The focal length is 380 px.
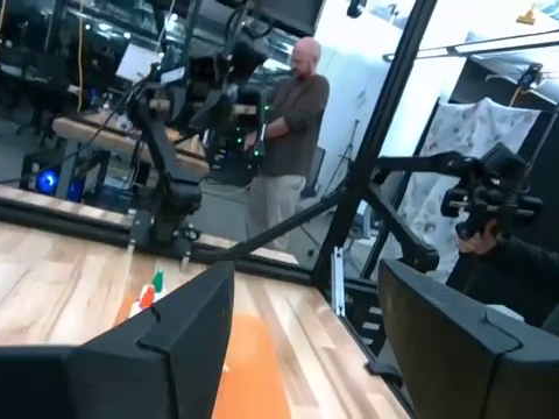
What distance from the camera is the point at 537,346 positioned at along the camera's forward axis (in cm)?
5.9

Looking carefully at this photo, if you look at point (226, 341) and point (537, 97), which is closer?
point (226, 341)

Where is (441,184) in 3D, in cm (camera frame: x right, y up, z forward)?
(128.1, 19.7, 298.9)

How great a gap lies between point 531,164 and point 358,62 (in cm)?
258.7

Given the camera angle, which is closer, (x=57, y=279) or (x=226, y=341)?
(x=226, y=341)

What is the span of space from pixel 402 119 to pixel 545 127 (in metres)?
1.482

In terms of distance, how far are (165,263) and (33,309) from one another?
279 mm

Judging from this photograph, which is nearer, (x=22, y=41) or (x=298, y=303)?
(x=298, y=303)

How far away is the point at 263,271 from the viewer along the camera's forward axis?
32.70 inches

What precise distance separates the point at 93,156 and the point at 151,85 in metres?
2.302

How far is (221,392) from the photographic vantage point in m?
0.445

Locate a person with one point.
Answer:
[290,116]

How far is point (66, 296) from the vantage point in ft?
1.713

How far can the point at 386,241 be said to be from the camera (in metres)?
3.516

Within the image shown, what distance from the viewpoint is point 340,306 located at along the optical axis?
792 mm

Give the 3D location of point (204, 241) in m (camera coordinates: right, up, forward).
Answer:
(-0.179, -0.076, 0.894)

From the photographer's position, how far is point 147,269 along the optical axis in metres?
0.684

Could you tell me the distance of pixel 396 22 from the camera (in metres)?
4.296
